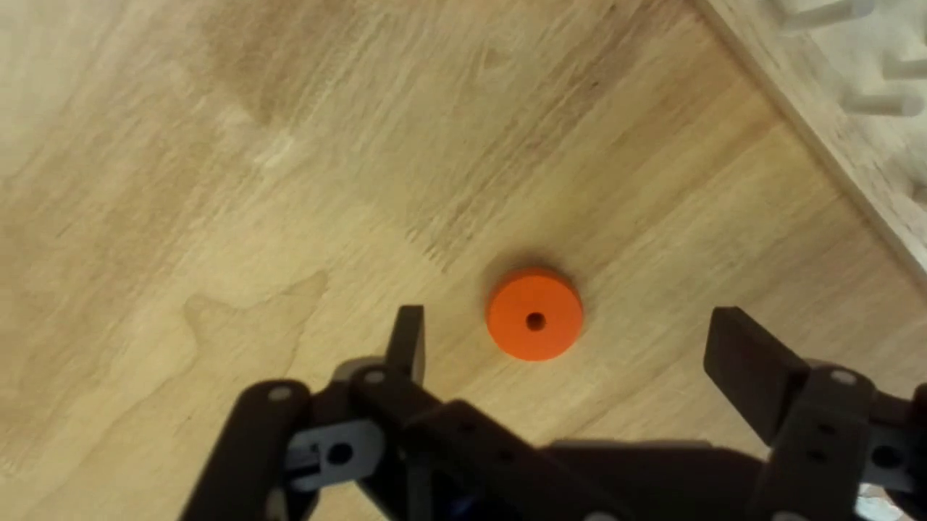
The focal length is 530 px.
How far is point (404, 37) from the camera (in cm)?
18.3
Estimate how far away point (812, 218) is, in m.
0.192
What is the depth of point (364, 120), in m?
0.192
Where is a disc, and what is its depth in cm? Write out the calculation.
Pixel: (518, 321)
Edge pixels: (485, 313), (583, 313)
Span in the image = 583 - 485 = 98 px
True span: about 3.6 cm
Distance = focal length * true span / span in the image = 530 * 3.6 / 98 = 19.5 cm
